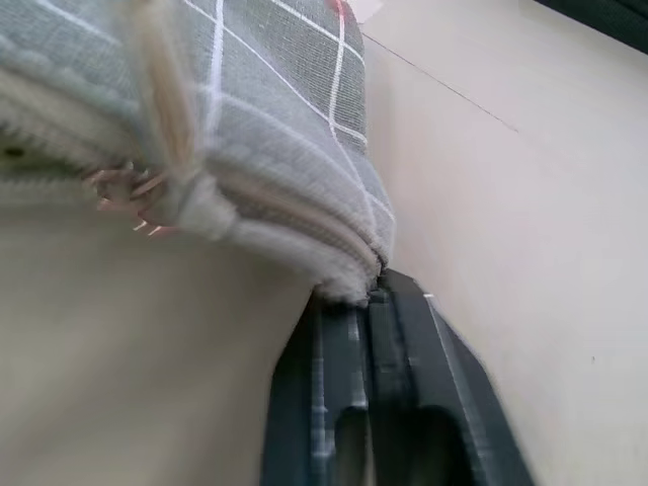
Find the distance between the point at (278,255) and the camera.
Approx. 2.6 inches
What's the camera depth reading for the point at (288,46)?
Approx. 4.5 inches
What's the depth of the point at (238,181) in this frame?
Approx. 2.5 inches
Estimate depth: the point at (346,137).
Approx. 4.7 inches
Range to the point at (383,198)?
Approx. 4.1 inches
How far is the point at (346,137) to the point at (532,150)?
Approx. 4.1 inches
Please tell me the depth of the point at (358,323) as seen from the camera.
Approx. 2.6 inches
